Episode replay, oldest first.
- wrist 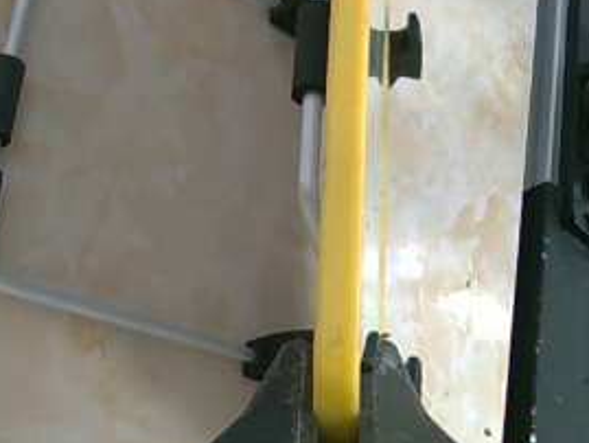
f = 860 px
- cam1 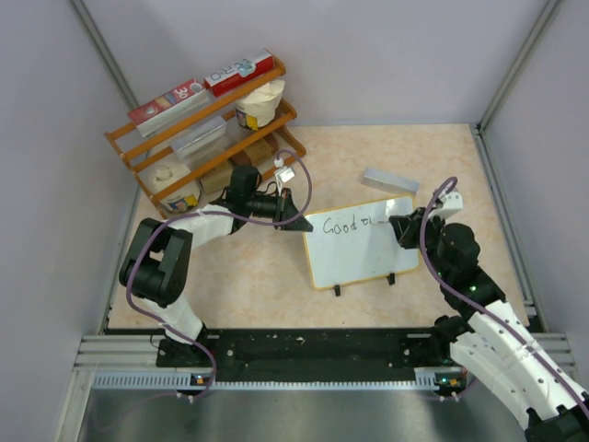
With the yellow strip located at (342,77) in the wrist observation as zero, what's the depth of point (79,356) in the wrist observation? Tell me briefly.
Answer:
Roughly 13.8cm.
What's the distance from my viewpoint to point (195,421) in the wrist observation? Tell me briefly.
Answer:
27.8cm from the camera.
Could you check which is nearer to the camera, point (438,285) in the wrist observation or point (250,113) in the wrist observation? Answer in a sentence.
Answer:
Pretty sure it's point (250,113) in the wrist observation.
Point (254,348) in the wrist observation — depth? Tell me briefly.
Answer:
Roughly 30.1cm.
